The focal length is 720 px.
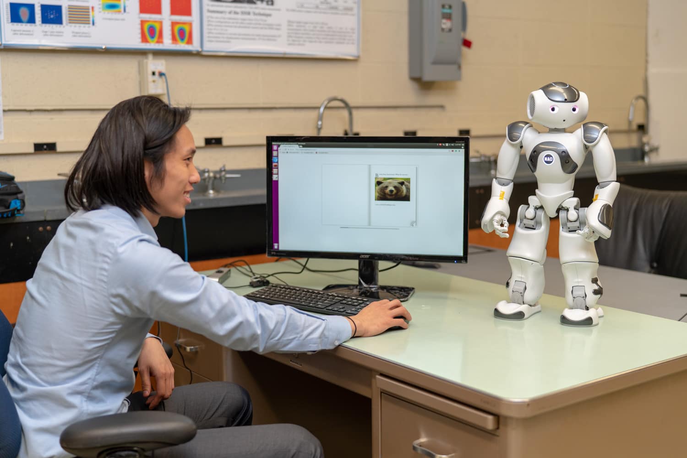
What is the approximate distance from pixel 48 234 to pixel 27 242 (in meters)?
0.07

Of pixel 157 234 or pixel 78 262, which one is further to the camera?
pixel 157 234

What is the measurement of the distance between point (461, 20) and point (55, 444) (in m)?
3.00

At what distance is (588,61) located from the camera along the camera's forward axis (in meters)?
4.39

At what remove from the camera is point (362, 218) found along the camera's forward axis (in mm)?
1863

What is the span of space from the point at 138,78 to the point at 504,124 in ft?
6.81

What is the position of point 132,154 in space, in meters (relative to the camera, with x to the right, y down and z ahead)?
(-0.38, -0.14, 1.32)

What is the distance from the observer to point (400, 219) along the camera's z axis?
1832 mm

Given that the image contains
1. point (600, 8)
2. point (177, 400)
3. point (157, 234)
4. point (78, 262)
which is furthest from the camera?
point (600, 8)

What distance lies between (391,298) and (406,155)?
1.18 ft

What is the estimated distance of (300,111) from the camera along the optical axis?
3328 mm

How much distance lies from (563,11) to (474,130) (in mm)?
995

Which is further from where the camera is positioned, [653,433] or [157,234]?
[157,234]

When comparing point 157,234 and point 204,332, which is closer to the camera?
point 204,332

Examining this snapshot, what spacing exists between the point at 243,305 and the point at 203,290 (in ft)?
0.32

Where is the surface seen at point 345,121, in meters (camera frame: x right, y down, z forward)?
(0.01, -0.52, 3.49)

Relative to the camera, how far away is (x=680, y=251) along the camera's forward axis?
8.22ft

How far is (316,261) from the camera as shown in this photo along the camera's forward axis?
2.36m

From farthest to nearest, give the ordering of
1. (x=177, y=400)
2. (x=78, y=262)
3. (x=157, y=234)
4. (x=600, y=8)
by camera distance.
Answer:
(x=600, y=8)
(x=157, y=234)
(x=177, y=400)
(x=78, y=262)

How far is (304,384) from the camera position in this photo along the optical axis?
2.04 m

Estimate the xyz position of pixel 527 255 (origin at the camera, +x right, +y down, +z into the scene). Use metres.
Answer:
(0.41, 0.06, 1.63)

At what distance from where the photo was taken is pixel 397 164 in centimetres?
182

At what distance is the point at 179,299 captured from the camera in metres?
1.26
